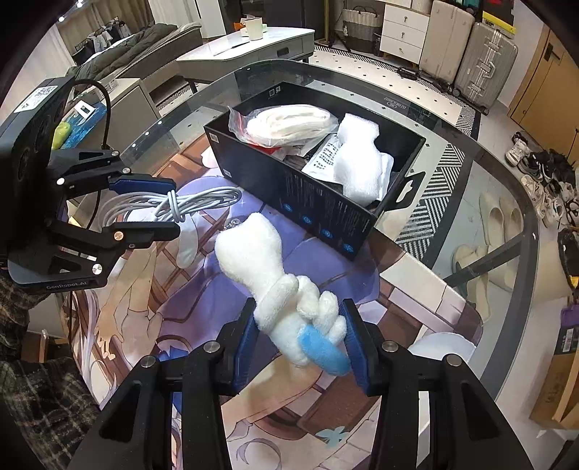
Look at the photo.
Query: Could you estimate how far the box at (318, 213) is from the camera? If it isn't there, say "none".
Result: I'd say 167 mm.
Query: what depth is the point at (267, 232) at
Result: It's 107 mm away.
